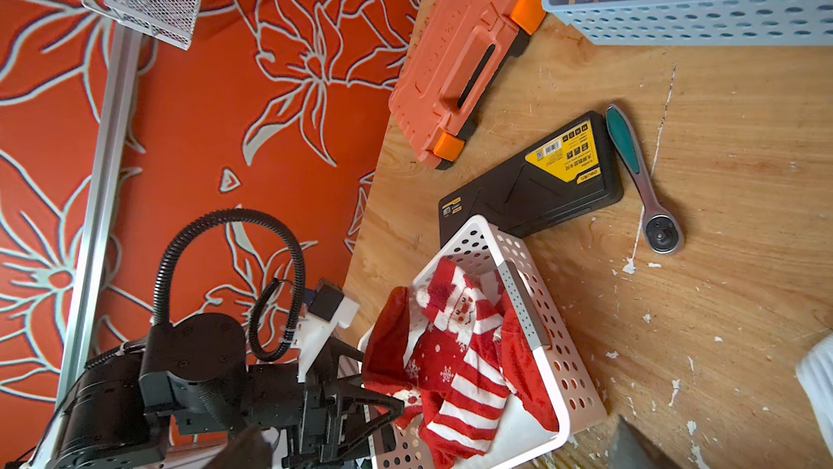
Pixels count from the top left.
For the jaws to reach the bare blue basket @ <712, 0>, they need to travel eighteen centimetres right, twelve centimetres up and twenty-two centimetres forward.
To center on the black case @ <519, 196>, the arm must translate right.
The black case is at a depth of forty-one centimetres.
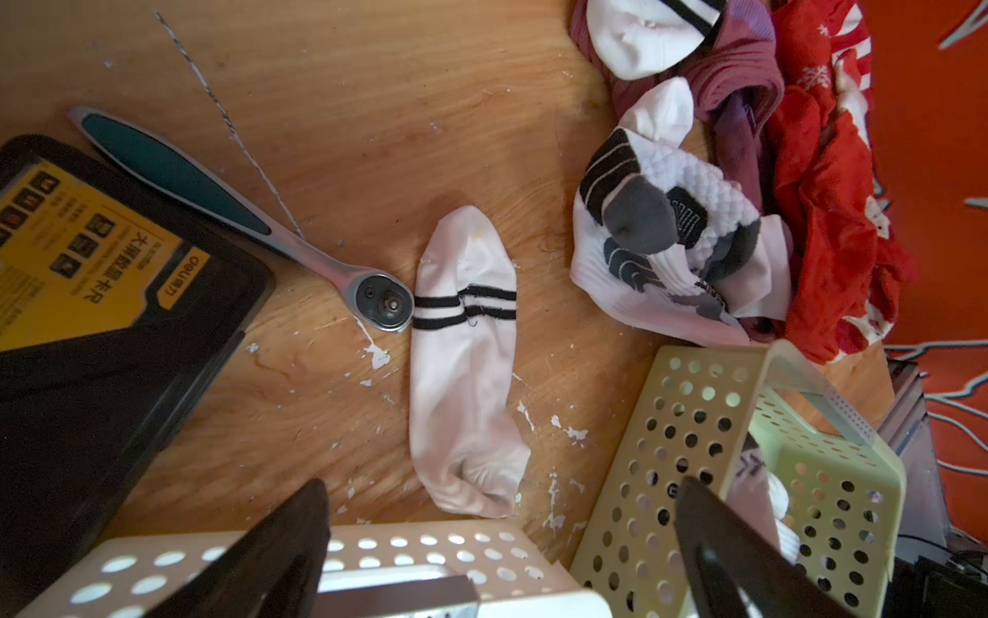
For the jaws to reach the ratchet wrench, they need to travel six centimetres left, one centimetre up and ten centimetres forward.
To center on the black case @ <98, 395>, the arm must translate left.
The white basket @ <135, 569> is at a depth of thirteen centimetres.
